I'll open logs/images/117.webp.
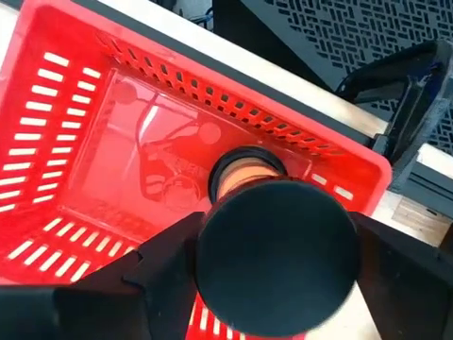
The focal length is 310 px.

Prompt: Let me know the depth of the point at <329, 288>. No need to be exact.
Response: approximately 80 millimeters

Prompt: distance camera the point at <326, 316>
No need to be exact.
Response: approximately 81 millimeters

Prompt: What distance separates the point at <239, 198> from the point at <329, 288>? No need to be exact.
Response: approximately 34 millimeters

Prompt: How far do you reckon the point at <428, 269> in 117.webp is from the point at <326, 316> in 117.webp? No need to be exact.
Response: approximately 31 millimeters

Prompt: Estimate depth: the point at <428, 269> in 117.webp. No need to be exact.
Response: approximately 62 millimeters

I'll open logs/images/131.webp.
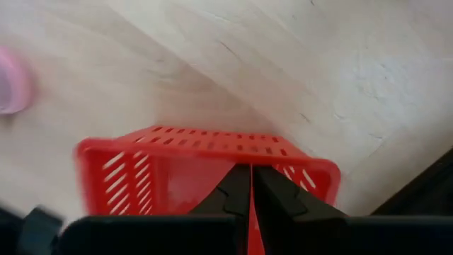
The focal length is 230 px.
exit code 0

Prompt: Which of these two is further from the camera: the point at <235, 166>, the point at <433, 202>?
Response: the point at <433, 202>

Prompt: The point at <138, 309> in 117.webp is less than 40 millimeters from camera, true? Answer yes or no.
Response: no

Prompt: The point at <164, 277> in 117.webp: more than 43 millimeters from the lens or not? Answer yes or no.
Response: yes

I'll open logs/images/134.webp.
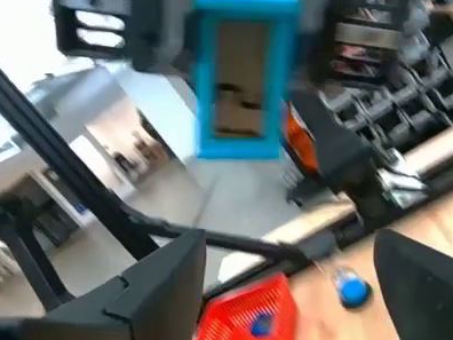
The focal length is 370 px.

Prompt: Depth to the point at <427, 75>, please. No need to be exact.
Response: approximately 2043 millimeters

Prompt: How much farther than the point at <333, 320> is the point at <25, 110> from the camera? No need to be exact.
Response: approximately 93 millimeters

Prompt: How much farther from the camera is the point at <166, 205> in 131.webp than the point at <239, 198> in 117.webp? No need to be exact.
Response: 106 millimeters

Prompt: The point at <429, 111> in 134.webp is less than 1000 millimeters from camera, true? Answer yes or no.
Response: no

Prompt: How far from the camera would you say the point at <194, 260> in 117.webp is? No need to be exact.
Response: approximately 85 millimeters

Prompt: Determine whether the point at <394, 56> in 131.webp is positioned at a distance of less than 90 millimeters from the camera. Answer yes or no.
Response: no

